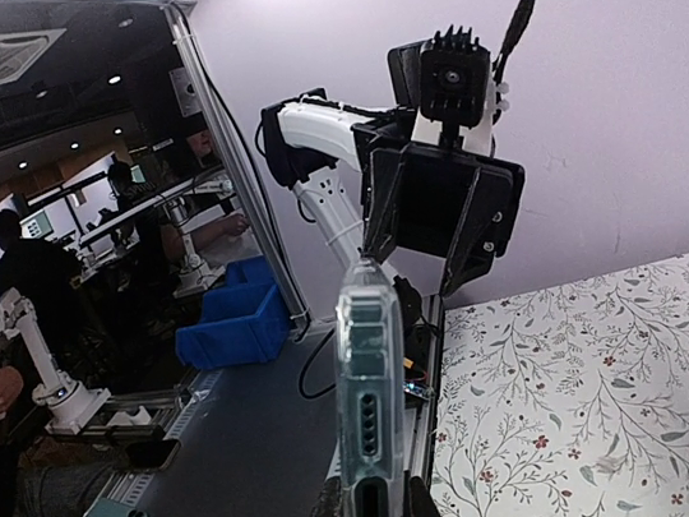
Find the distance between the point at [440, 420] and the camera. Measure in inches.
Roughly 21.4 in.
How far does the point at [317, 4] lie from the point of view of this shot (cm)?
The camera is 67.2 cm from the point at [317, 4].
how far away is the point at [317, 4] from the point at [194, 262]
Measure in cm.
Close to 97.1 cm.
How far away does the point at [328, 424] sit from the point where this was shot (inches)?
Approximately 24.3 in.
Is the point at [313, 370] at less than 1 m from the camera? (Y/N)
Y
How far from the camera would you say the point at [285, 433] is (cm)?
Maybe 63.0 cm.
